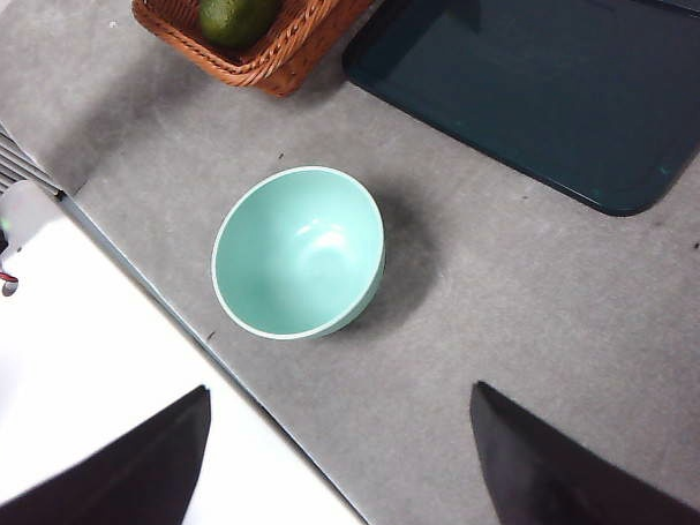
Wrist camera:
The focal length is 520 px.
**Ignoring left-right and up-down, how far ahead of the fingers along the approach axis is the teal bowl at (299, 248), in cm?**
About 26.9 cm.

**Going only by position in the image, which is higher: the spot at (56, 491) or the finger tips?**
The finger tips.

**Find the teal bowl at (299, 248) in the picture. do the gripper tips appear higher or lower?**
Lower.

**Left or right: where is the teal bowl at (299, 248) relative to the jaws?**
Left.

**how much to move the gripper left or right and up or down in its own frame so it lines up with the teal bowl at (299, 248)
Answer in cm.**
Left: 3.1 cm, down: 5.1 cm.

